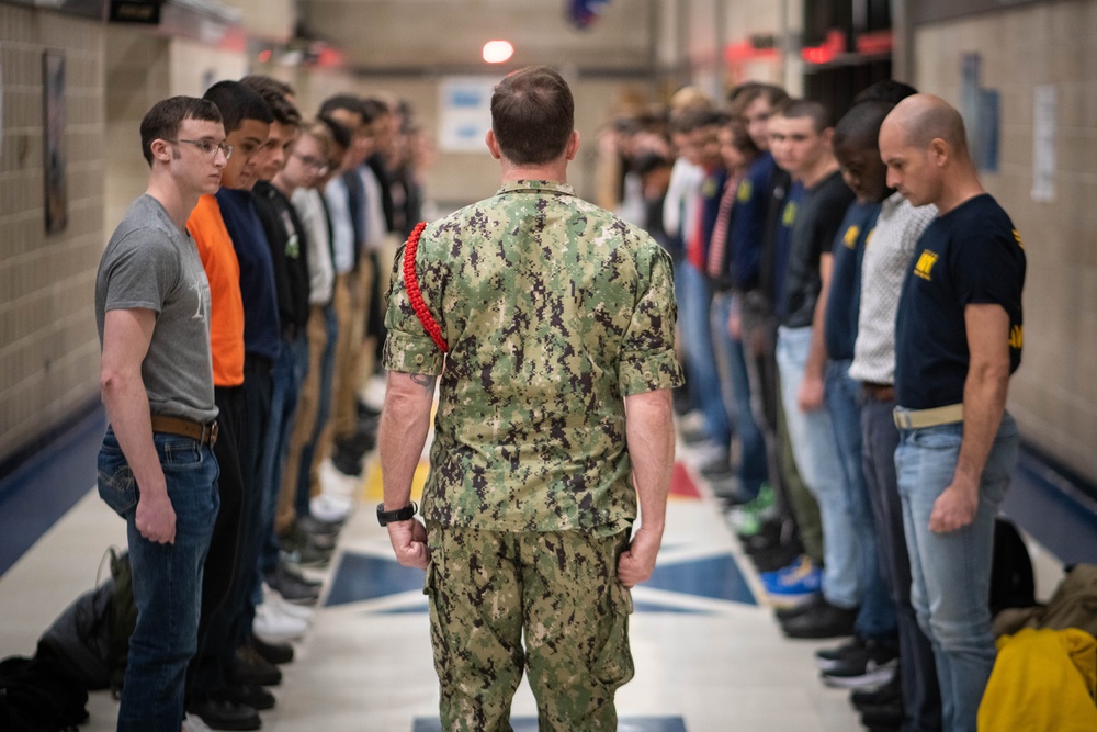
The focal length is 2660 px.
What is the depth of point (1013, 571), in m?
8.125
